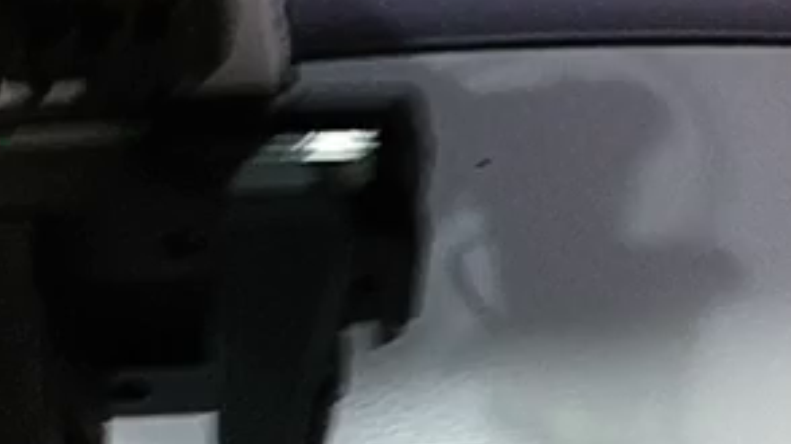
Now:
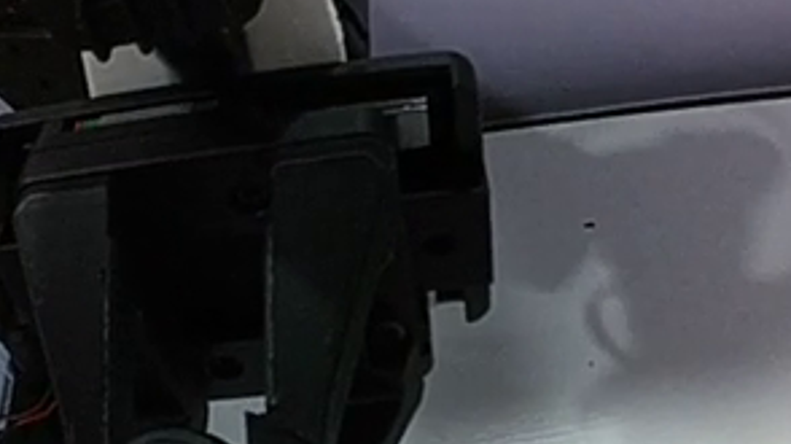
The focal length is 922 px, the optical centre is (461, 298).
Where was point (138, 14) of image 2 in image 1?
moved
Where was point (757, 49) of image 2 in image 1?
out of view
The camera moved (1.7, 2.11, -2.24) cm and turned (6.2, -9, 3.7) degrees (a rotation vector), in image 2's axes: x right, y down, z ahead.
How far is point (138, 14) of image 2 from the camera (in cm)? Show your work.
In image 1: it moved, so can't triangulate
Depth: about 13.0 cm
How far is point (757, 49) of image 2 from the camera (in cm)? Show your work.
In image 1: out of view, so can't triangulate
Depth: about 69.8 cm
